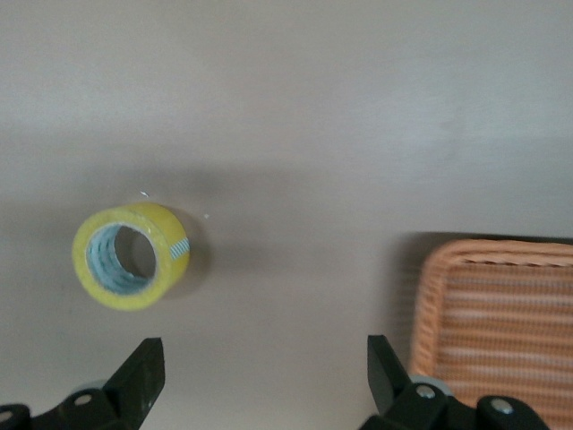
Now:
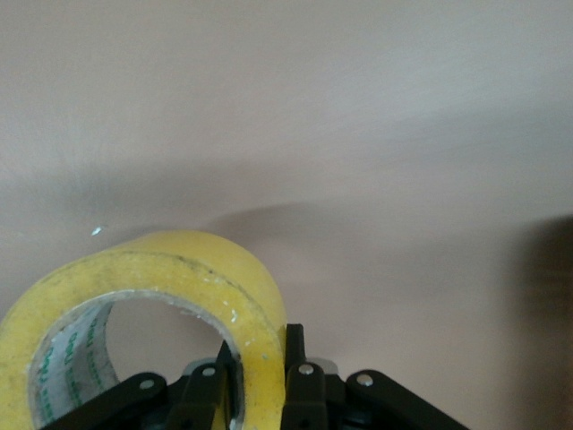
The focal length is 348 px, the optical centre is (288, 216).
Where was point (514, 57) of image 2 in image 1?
[389, 130]
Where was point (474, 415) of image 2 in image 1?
[348, 343]
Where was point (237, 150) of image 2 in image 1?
[228, 159]
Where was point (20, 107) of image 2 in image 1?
[123, 121]
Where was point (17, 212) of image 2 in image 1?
[111, 174]
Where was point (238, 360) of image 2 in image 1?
on the gripper
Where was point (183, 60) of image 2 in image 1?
[207, 108]
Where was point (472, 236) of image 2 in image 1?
[356, 230]
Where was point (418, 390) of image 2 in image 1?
[316, 320]
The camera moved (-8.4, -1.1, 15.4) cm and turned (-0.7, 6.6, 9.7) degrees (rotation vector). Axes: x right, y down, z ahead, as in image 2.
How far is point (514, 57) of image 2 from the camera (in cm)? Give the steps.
In image 1: (389, 130)
Lens distortion: small
Without the rotation = (389, 130) rotated by (0.7, -6.6, -9.7) degrees = (331, 115)
Disparity in x = 331 − 514 = -183 px
Pixels from centre = 331 − 288 = 43 px
Depth = (focal length × move right − pixels from centre × move ahead) / disparity = (348 × (-8.4) − 43 × 15.4) / (-183) = (-2923.2 − 662.2) / (-183) = -3585.4 / (-183) = 19.6 cm
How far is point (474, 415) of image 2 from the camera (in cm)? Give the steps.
In image 1: (348, 343)
Lens distortion: small
Without the rotation = (348, 343) rotated by (0.7, -6.6, -9.7) degrees = (327, 328)
Disparity in x = 327 − 474 = -147 px
Pixels from centre = 327 − 288 = 39 px
Depth = (focal length × move right − pixels from centre × move ahead) / disparity = (348 × (-8.4) − 39 × 15.4) / (-147) = (-2923.2 − 600.6) / (-147) = -3523.8 / (-147) = 24.0 cm
